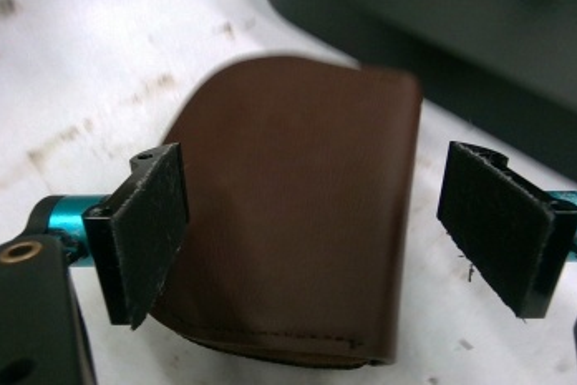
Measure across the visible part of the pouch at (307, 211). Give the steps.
Physical size: about 6.1 cm
Opposite edges: (188, 199), (404, 221)
Size in pixels = sqrt((404 - 188)^2 + (221 - 199)^2) = 217 px
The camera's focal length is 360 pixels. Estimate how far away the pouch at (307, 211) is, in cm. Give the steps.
Distance from the camera = focal length * physical size / size in pixels = 360 * 6.1 / 217 = 10.1 cm
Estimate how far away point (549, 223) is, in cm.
6.4
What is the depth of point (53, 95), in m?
0.18
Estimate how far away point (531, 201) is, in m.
0.07
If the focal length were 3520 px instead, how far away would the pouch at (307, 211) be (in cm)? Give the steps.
Distance from the camera = focal length * physical size / size in pixels = 3520 * 6.1 / 217 = 98.9 cm
